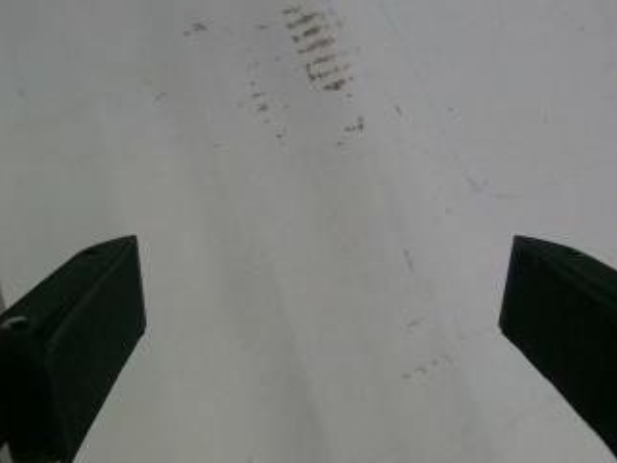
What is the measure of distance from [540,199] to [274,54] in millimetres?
211

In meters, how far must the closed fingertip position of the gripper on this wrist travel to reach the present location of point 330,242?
0.156

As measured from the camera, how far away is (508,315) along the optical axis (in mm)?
97

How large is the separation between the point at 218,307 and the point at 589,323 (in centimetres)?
20.3

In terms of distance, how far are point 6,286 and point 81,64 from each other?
0.486 feet

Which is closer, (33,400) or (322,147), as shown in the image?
(33,400)

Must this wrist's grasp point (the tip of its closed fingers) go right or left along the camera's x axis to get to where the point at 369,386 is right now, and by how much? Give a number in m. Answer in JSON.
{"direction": "right", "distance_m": 0.034}

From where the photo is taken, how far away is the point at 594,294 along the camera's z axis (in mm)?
73

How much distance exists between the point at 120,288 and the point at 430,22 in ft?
1.046

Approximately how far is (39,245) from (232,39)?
0.184 m

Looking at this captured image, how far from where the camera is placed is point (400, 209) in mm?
281

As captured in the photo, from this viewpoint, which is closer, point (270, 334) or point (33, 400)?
point (33, 400)

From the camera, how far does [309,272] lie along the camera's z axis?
0.261 m

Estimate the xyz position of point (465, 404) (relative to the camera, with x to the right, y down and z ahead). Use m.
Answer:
(0.095, 0.105, 0.260)

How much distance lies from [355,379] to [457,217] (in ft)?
0.414

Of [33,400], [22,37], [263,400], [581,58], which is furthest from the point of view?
[581,58]

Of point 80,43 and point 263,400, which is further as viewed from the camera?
point 80,43

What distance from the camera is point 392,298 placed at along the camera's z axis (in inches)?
10.50

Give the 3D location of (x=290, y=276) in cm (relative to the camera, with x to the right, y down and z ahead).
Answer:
(-1.2, 2.8, 25.9)

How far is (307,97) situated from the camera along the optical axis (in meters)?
0.288

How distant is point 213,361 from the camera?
24.0 centimetres

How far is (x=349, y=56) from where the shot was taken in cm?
30.1

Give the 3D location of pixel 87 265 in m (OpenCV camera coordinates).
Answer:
(-0.043, 0.007, 0.078)

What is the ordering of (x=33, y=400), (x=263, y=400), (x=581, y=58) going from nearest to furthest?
(x=33, y=400) → (x=263, y=400) → (x=581, y=58)

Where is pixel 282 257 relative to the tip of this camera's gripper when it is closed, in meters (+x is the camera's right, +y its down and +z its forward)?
(-0.018, 0.010, 0.148)

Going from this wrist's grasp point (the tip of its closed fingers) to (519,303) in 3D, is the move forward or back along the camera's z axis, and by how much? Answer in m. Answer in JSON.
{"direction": "back", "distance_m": 0.020}

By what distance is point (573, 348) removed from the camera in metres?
0.078
